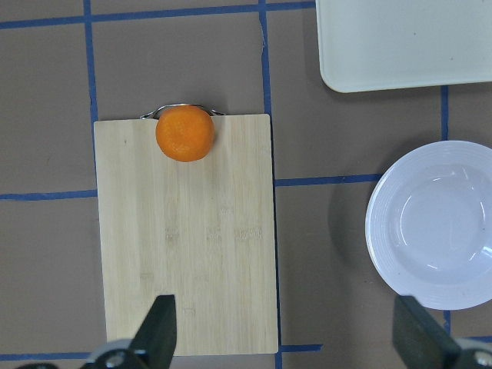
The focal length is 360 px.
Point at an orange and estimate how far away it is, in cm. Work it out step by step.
Position in the image: (185, 132)
Opposite edges: (156, 133), (214, 133)
Size in pixels = 214 - 156 = 58 px
True size ≈ 7.1 cm
Distance from the camera = focal length * true size / size in pixels = 360 * 7.1 / 58 = 44.1 cm
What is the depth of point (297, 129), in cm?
49.3
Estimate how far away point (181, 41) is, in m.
0.491
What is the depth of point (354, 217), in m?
0.499
